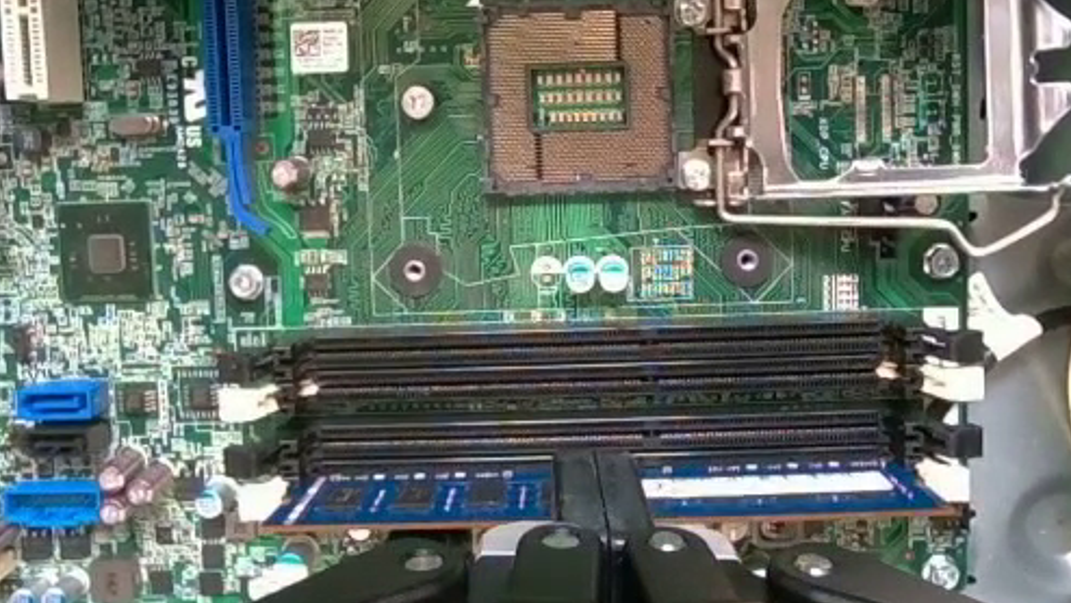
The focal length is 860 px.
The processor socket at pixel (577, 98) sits 19.0 cm from the camera.
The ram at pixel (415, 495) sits 18.1 cm from the camera.
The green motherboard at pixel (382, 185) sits 19.4 cm from the camera.
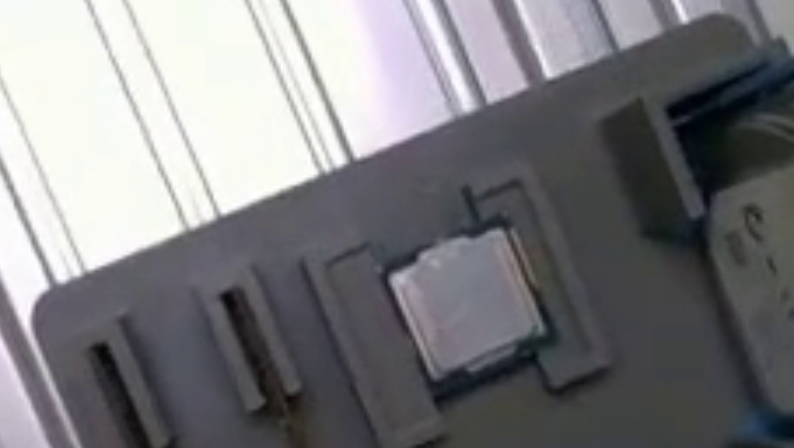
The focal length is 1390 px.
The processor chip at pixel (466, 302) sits 35.4 cm from the camera.
